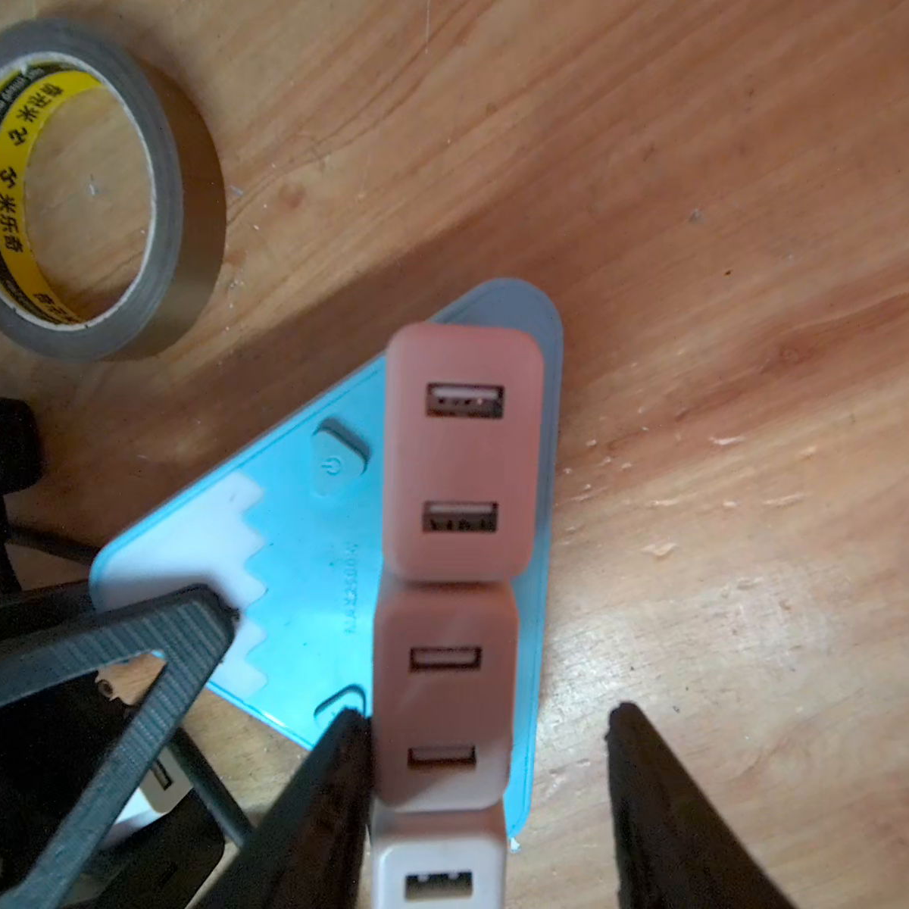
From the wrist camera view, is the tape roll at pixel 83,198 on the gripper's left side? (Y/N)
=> Y
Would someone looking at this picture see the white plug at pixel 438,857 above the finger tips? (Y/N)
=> N
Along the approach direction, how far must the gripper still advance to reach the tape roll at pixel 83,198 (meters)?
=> 0.138 m
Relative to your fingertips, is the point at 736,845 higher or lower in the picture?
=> lower
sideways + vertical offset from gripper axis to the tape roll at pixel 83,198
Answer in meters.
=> 0.148 m to the left, 0.080 m up
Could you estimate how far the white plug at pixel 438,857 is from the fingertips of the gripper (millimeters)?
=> 19 mm
